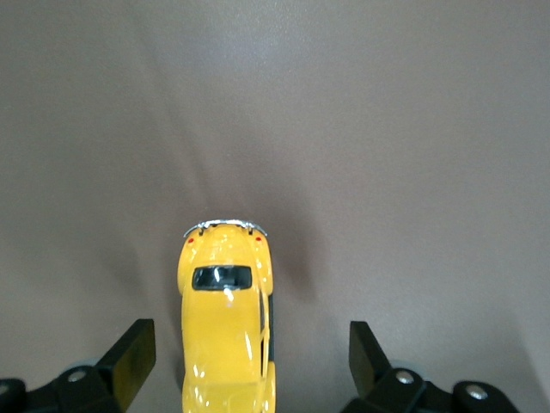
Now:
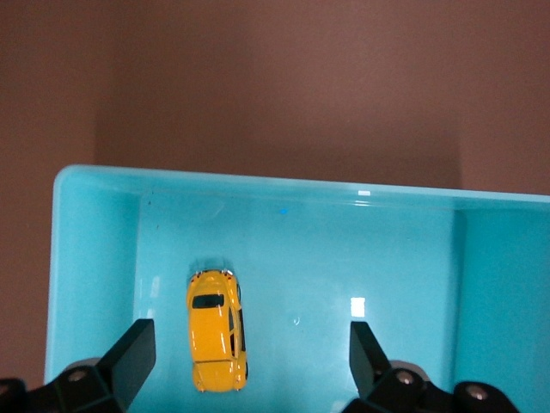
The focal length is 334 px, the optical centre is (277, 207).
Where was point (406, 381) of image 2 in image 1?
on the gripper
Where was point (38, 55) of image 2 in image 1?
out of view
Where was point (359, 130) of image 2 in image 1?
hidden
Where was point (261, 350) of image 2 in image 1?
out of view
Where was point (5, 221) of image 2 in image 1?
out of view
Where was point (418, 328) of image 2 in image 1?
out of view
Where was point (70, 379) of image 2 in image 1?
on the gripper
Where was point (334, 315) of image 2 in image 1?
out of view
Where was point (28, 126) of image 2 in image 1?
out of view
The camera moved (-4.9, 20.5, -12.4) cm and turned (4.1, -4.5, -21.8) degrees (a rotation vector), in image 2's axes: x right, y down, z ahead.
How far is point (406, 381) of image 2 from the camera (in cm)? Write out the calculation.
Same point in image 1: it moves with the camera, so can't triangulate
Estimated depth ≈ 10.1 cm
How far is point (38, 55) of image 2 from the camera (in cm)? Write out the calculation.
Same point in image 1: out of view, so can't triangulate
Estimated depth ≈ 30.8 cm
